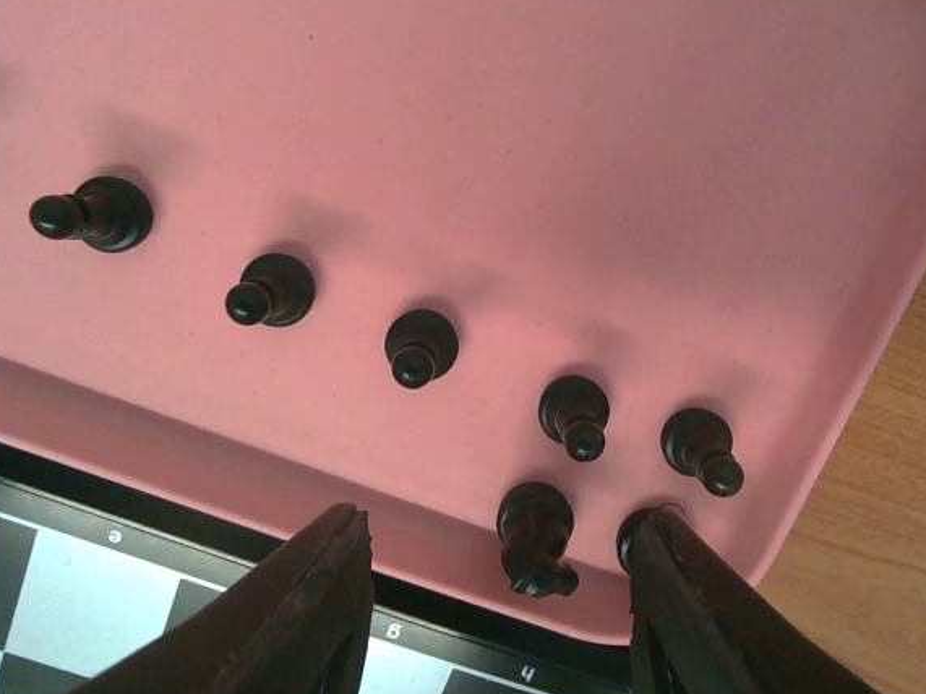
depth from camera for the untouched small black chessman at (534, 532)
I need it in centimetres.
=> 13.6 centimetres or so.
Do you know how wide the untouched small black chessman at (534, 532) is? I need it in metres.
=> Just about 0.015 metres.
